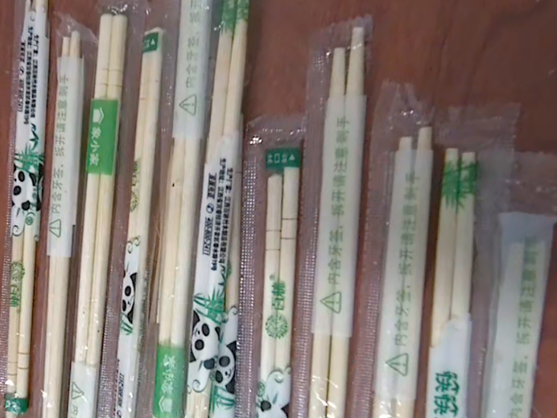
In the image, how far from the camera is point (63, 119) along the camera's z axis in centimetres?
20.7

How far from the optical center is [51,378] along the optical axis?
0.20m

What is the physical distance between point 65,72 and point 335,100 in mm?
103

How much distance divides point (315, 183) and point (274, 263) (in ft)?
0.09

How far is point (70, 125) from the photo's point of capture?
0.21 meters

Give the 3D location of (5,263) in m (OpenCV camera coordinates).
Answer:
(-0.117, 0.021, 0.213)

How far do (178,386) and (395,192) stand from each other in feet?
0.32

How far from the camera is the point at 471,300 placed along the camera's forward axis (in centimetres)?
18.0

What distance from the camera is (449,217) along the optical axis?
0.599 ft

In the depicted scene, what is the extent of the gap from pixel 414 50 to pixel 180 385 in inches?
5.13

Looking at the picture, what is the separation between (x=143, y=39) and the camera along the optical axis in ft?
0.67

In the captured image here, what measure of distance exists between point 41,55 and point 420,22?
139 millimetres

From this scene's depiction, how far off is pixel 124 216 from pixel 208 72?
0.190 ft

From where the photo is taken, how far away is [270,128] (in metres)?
0.20

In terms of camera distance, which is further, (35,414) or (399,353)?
(35,414)

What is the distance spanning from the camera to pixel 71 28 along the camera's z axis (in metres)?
0.21

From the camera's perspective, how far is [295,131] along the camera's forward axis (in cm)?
19.5

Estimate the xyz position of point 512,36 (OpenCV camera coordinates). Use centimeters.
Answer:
(6.5, -4.5, 18.5)

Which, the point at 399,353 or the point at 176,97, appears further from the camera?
the point at 176,97

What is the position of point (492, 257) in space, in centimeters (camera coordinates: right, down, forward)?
(6.1, 1.5, 18.0)
